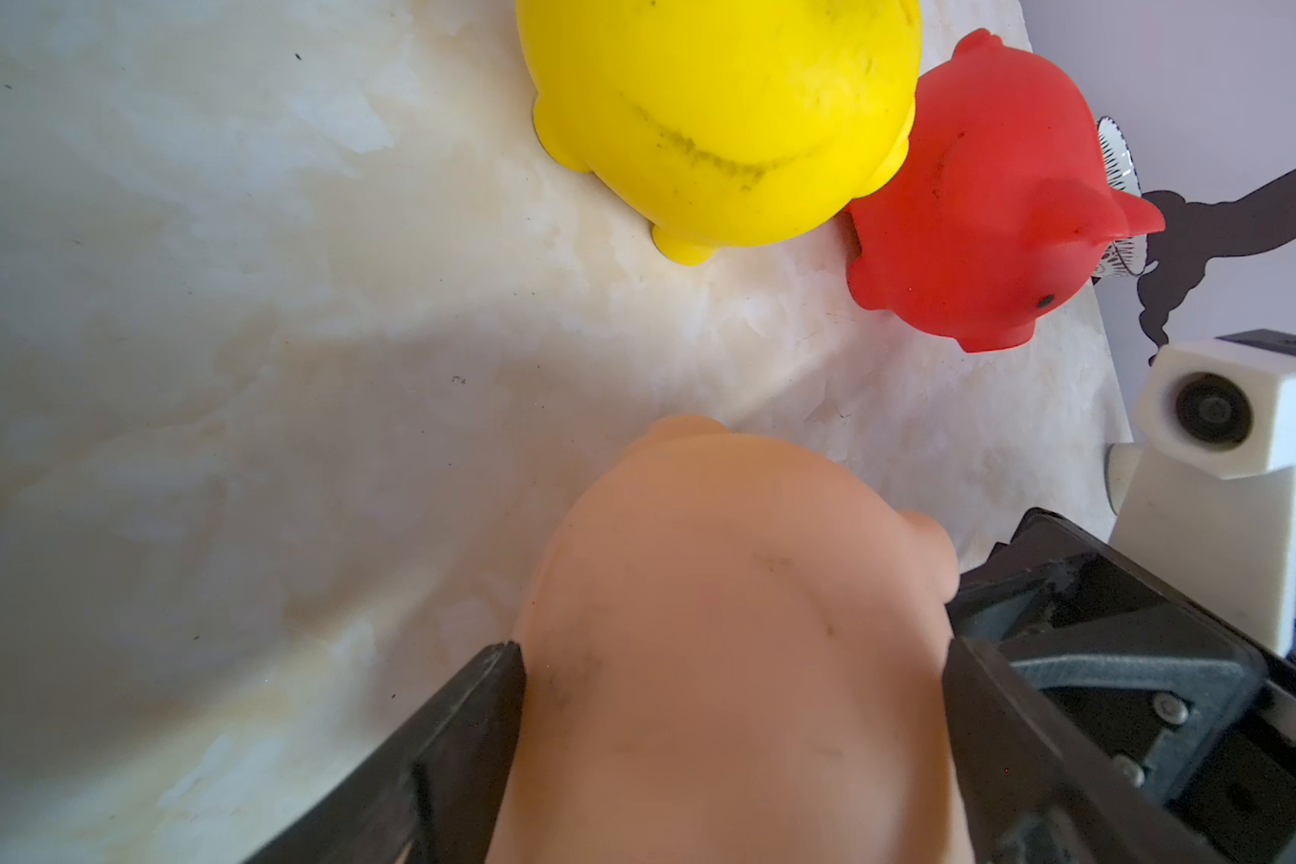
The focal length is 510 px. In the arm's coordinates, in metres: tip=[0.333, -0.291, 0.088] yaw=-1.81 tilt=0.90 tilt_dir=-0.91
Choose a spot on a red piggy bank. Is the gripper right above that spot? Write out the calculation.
Red piggy bank: at (981, 215)
Where the gripper would land: (726, 676)
Error right in the image ≈ 0.129 m
Error up in the image ≈ 0.130 m
Image right, in the arm's axes = (cos(yaw), sin(yaw)) = (cos(-1.81), sin(-1.81)) = (-0.237, -0.972)
Image up, in the arm's axes = (-sin(yaw), cos(yaw)) = (0.972, -0.237)
Move = error right · image right + error up · image up = 0.129 · (-0.237, -0.972) + 0.130 · (0.972, -0.237) = (0.096, -0.156) m
New position = tip + move = (0.333, -0.291) + (0.096, -0.156) = (0.429, -0.447) m
Distance to move = √(0.096² + (-0.156)²) = 0.183 m
Lined up (within 0.02 m)? 0.183 ≥ 0.02, so no
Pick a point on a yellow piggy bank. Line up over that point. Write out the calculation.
Yellow piggy bank: at (719, 87)
Where the gripper would land: (726, 676)
Error right in the image ≈ -0.002 m
Error up in the image ≈ 0.115 m
Image right, in the arm's axes = (cos(yaw), sin(yaw)) = (cos(-1.81), sin(-1.81)) = (-0.237, -0.972)
Image up, in the arm's axes = (-sin(yaw), cos(yaw)) = (0.972, -0.237)
Move = error right · image right + error up · image up = -0.002 · (-0.237, -0.972) + 0.115 · (0.972, -0.237) = (0.112, -0.025) m
New position = tip + move = (0.333, -0.291) + (0.112, -0.025) = (0.445, -0.316) m
Distance to move = √(0.112² + (-0.025)²) = 0.115 m
Lined up to begin with (within 0.02 m)? 0.115 ≥ 0.02, so no
